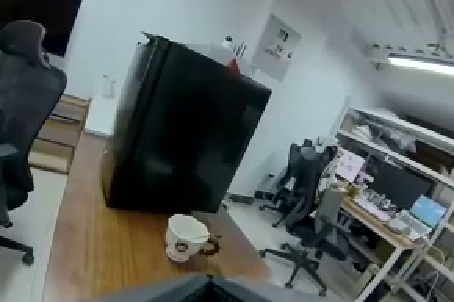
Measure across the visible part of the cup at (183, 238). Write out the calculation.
Real span ~ 10.7 cm
Edge pixels: (166, 238), (210, 238)
Span in pixels = 210 - 166 = 44 px
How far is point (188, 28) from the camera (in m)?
2.051
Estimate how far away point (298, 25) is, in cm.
229.0
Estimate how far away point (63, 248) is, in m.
0.447
